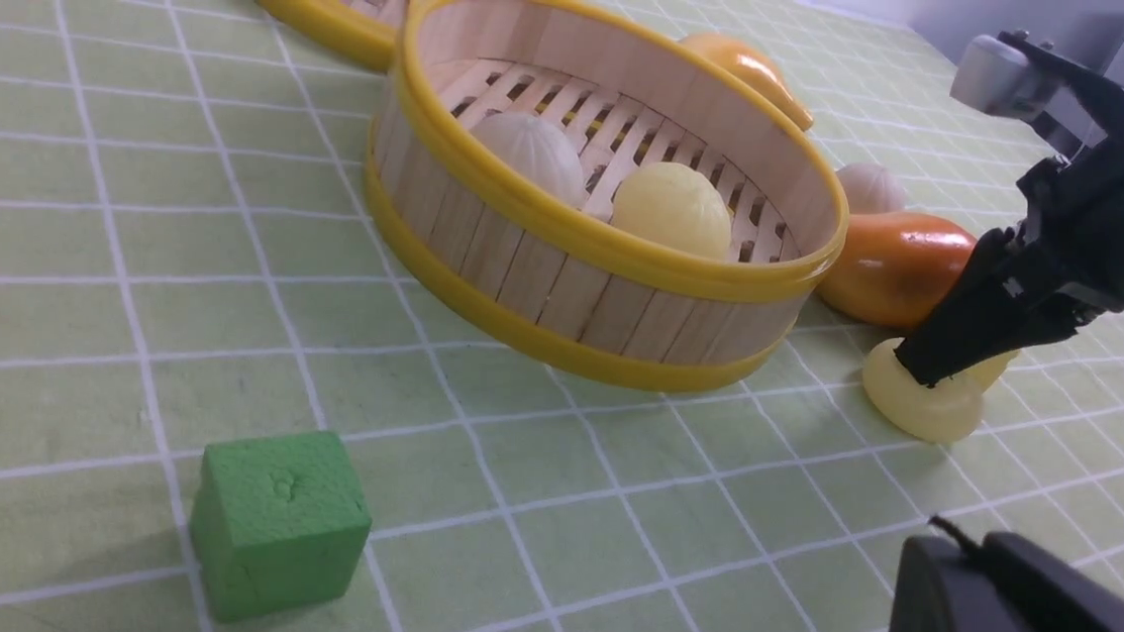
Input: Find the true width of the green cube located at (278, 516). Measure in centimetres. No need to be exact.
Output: 5 cm
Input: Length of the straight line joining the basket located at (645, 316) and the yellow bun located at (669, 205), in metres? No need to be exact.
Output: 0.06 m
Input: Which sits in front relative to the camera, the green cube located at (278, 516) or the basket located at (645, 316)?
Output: the green cube
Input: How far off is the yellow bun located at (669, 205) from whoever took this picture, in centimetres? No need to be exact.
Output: 38 cm
